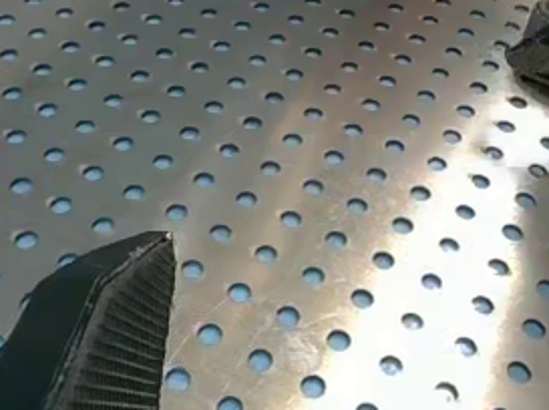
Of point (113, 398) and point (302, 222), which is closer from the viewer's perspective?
point (113, 398)

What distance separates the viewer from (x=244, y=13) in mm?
298

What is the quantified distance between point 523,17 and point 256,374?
0.187m

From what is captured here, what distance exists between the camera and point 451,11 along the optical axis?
0.306m

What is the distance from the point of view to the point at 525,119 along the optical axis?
26.5 centimetres

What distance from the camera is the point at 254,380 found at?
0.198 m

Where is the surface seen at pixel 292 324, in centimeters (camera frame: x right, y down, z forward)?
(0.5, 3.1, 21.1)

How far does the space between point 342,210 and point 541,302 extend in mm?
61

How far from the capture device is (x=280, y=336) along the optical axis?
20.6 cm

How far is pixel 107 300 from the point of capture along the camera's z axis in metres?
0.084

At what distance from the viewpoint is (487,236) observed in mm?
230

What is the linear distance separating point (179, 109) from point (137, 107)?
0.014 meters

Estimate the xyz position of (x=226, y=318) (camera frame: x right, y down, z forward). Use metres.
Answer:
(-0.012, 0.029, 0.210)

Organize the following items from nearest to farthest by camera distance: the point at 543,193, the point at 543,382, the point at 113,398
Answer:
the point at 113,398 < the point at 543,382 < the point at 543,193

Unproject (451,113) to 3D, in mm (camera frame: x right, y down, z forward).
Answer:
(60, -31, 264)

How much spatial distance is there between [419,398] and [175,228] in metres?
0.082

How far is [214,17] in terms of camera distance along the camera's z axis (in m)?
0.296

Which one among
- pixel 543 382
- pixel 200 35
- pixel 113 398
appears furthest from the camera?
pixel 200 35

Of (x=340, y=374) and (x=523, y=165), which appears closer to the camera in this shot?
(x=340, y=374)

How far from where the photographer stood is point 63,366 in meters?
0.072

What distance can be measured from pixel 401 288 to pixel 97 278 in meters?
0.142

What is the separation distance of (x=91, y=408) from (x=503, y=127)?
8.42 inches

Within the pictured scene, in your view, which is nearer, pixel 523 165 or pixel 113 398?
pixel 113 398
